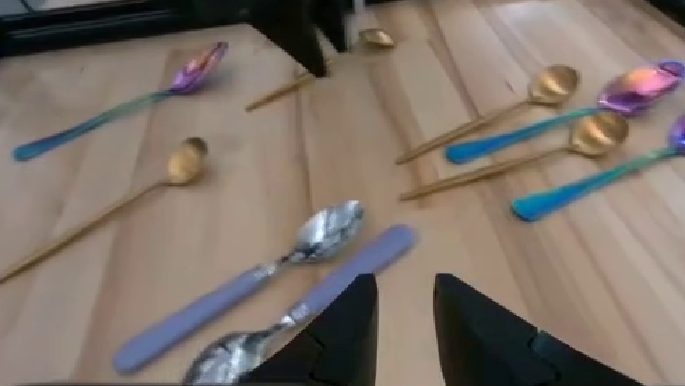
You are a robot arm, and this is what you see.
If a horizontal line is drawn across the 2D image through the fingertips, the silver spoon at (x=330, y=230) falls above it.
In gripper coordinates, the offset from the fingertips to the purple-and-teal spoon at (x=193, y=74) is 178 mm left, 27 mm up and 352 mm forward.
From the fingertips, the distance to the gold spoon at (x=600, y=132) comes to 283 mm.
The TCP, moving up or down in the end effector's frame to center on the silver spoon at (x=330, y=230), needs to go 54 mm down.
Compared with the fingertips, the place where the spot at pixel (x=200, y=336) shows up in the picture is lower.
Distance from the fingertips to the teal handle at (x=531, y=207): 218 mm.
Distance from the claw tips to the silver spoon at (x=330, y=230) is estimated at 177 mm.
